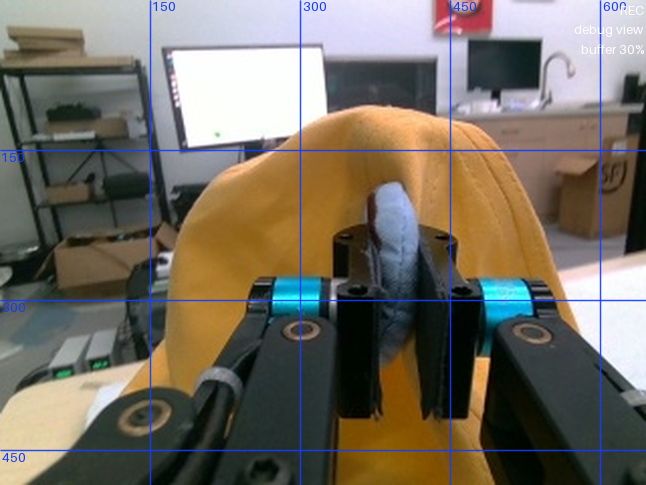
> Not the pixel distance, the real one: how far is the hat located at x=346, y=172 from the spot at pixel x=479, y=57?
3.51 meters
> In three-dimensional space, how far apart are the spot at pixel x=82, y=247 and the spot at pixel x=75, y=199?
0.57 meters
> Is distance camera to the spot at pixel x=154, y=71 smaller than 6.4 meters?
yes
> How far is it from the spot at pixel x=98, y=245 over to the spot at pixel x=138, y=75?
1.04 meters
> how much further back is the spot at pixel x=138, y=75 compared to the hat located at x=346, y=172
2.50 meters
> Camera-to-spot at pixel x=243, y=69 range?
1.68 meters
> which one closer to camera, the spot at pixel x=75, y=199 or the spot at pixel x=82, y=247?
the spot at pixel x=82, y=247
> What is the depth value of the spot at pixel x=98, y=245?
2.37 meters
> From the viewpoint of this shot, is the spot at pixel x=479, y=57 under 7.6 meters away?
yes
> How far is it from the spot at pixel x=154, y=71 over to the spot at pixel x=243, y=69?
1.45 meters
